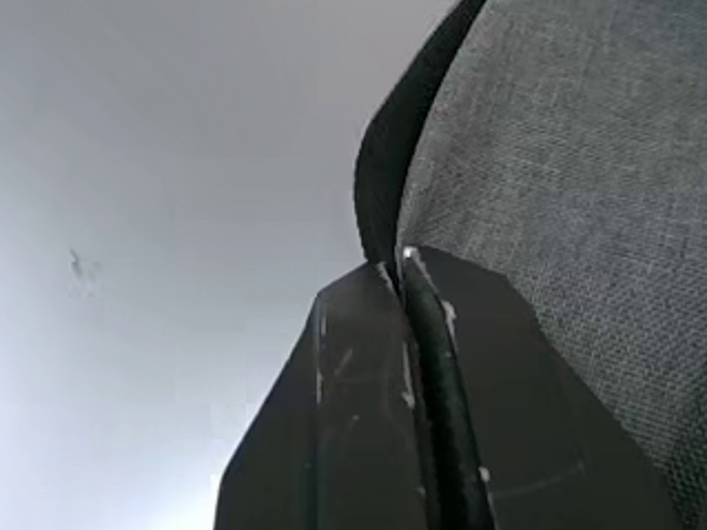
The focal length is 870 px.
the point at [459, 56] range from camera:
11.8 centimetres
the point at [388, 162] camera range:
11.5 centimetres
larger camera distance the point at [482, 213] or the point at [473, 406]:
the point at [482, 213]
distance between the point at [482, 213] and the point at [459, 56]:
2.5 centimetres
